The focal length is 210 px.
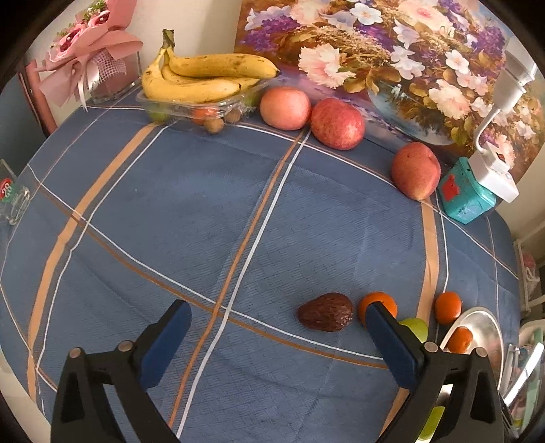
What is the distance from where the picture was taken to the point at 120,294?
0.154 metres

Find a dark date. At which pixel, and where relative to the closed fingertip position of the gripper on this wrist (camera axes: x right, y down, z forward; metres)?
(325,312), offset (0.039, 0.021, 0.020)

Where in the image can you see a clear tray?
[191,108]

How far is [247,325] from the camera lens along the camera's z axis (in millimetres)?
164

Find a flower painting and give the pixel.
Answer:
(392,51)

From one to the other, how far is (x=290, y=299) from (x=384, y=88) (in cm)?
31.5

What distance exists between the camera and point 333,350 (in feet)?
0.531

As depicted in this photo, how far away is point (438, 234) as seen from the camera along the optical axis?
22.7cm

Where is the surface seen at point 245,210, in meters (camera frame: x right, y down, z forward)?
(-0.030, -0.029, 0.207)

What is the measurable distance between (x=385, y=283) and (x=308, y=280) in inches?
3.28

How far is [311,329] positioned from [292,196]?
0.134 metres

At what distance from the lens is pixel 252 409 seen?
13.2 centimetres

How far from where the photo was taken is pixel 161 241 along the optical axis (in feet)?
0.599

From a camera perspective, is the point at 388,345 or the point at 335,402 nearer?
the point at 388,345

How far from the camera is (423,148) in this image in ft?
0.686

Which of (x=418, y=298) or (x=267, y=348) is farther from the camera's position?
(x=418, y=298)

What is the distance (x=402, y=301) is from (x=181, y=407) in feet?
0.776

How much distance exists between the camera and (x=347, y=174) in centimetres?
24.5

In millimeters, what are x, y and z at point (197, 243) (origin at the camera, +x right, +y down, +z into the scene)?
(-73, 4, 187)

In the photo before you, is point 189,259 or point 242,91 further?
point 242,91
